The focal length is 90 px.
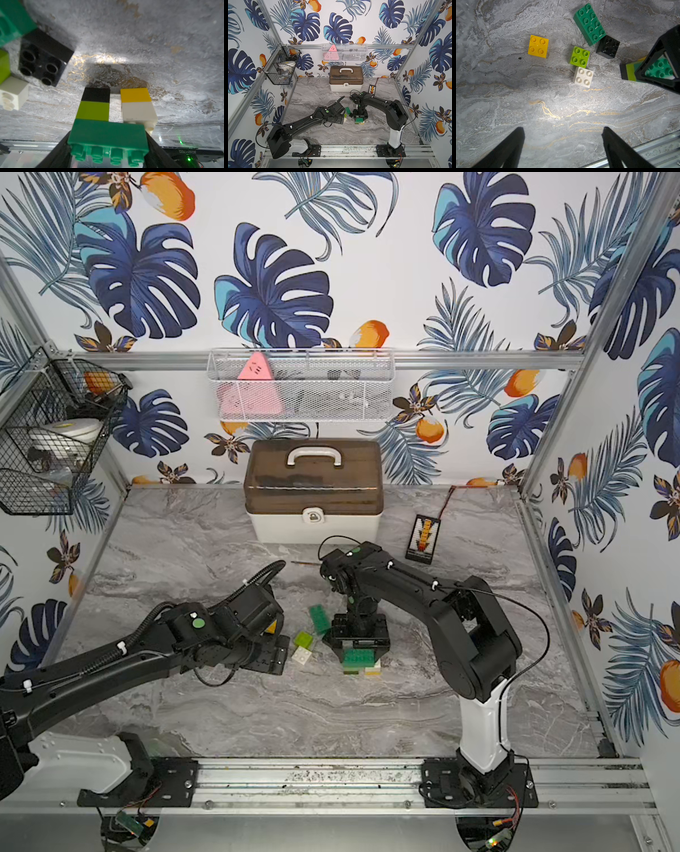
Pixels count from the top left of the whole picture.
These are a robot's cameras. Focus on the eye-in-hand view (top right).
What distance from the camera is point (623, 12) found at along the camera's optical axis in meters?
0.199

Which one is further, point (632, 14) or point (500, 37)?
point (632, 14)

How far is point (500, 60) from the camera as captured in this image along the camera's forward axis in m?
0.171

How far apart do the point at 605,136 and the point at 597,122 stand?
13.3 centimetres

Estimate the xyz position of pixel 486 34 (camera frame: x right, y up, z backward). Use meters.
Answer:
(-0.149, 0.084, -0.162)

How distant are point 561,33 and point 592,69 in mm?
93

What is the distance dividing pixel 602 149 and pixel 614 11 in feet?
0.943

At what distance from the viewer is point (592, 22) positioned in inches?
6.81

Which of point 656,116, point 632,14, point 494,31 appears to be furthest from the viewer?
point 656,116

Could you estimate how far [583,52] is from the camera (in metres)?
0.176

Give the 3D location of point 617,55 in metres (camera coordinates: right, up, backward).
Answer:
(0.107, 0.059, -0.209)

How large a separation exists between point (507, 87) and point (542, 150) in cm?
14.4

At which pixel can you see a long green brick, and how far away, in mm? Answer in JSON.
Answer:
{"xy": [589, 24], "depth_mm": 173}

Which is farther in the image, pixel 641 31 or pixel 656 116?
pixel 656 116

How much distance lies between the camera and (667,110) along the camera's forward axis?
249 millimetres

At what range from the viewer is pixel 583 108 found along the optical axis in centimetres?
21.2

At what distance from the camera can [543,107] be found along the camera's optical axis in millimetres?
196

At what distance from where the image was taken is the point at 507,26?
0.166 m
